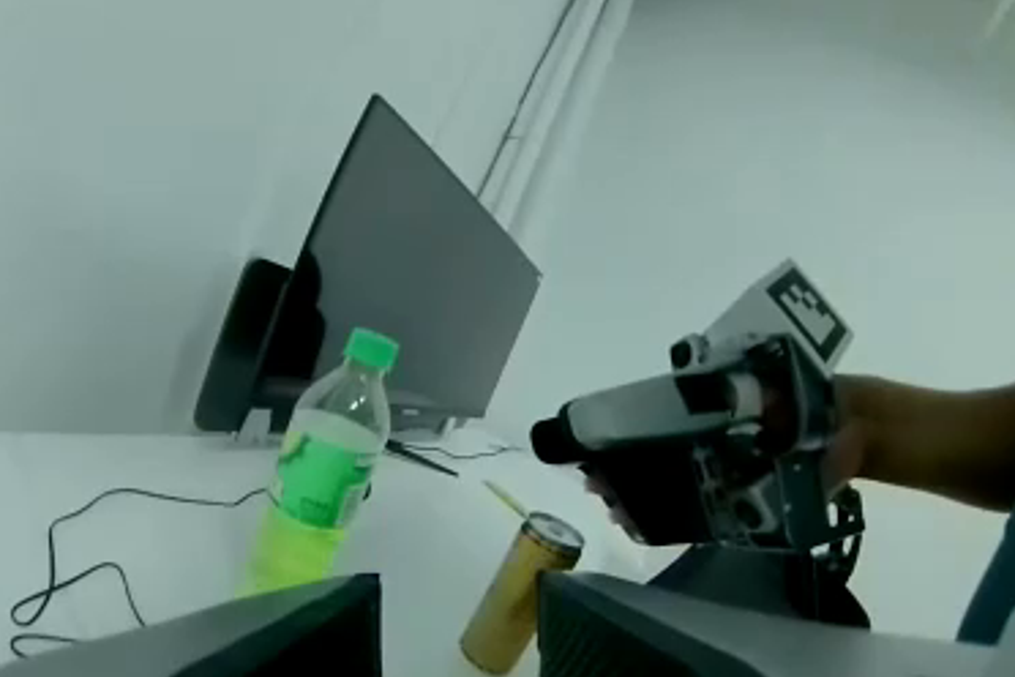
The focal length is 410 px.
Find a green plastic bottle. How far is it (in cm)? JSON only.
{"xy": [339, 429], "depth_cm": 23.1}
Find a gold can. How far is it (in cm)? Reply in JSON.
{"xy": [503, 629], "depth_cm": 31.5}
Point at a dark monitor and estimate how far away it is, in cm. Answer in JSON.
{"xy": [405, 255], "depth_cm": 52.2}
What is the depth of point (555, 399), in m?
1.253
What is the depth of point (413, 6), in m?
0.589
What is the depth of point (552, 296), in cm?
126.4
